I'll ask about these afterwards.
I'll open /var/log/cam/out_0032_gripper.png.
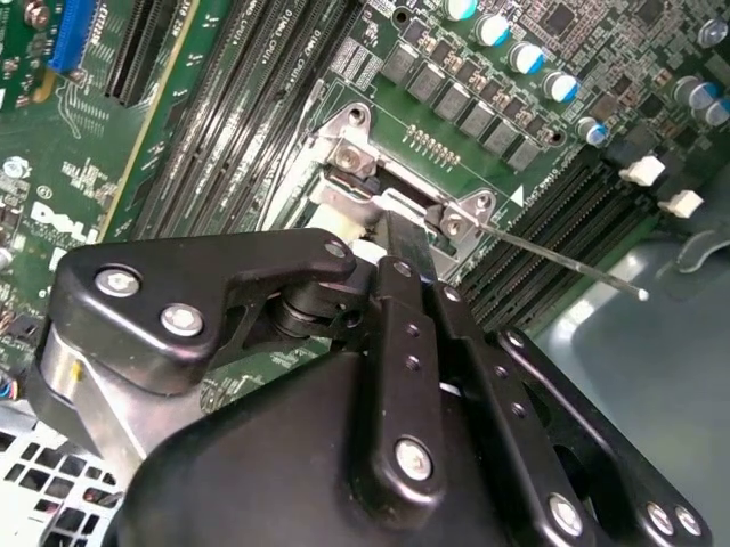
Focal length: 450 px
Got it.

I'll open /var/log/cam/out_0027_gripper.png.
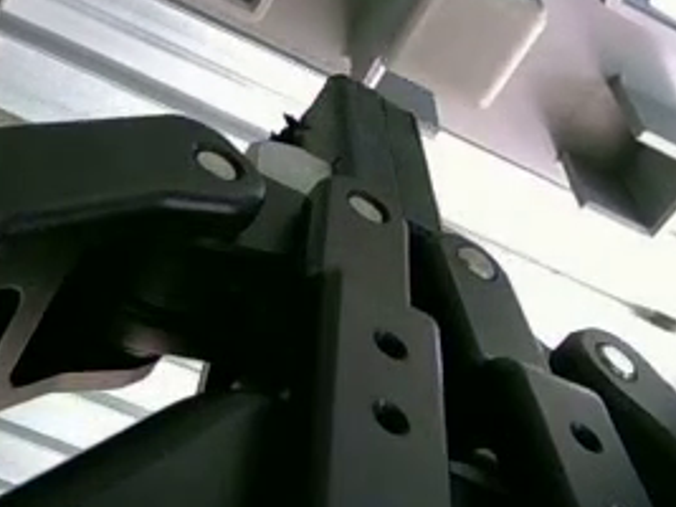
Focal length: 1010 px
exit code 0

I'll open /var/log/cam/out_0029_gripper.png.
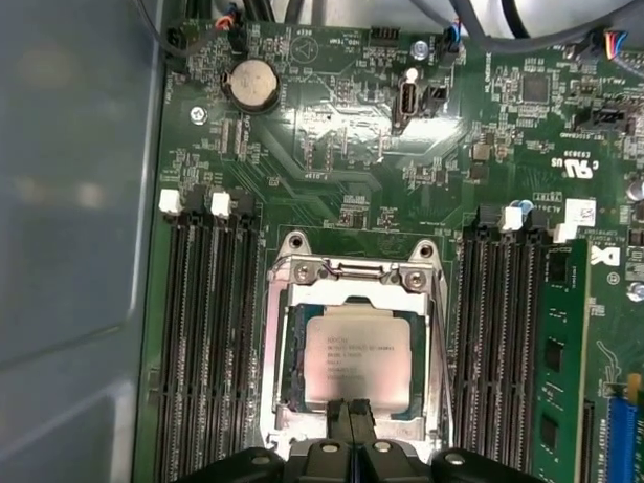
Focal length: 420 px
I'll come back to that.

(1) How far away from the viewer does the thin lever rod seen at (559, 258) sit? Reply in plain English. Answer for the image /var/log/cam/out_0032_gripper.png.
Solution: About 12.7 centimetres from the camera.
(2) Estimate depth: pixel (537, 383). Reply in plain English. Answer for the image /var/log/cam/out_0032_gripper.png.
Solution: The depth is 10.9 centimetres.
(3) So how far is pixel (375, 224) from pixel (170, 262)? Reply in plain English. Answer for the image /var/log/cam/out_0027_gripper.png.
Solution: The distance is about 2.4 centimetres.
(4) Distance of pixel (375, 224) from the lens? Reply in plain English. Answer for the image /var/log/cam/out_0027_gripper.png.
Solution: Roughly 11.6 centimetres from the viewpoint.
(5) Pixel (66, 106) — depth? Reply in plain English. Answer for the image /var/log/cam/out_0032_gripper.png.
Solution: I'd estimate 15.1 centimetres.
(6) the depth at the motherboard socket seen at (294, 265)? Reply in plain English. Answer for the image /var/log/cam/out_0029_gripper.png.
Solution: It's 17.3 centimetres away.
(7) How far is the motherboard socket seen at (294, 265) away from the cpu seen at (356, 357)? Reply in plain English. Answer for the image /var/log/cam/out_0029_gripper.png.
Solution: Looks like 4.5 centimetres.
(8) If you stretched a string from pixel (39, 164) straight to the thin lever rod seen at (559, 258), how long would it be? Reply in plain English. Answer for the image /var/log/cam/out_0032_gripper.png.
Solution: They're about 17.9 centimetres apart.
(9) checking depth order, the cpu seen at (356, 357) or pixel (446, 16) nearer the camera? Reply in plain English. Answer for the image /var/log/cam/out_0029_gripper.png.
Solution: I'd say the cpu seen at (356, 357).
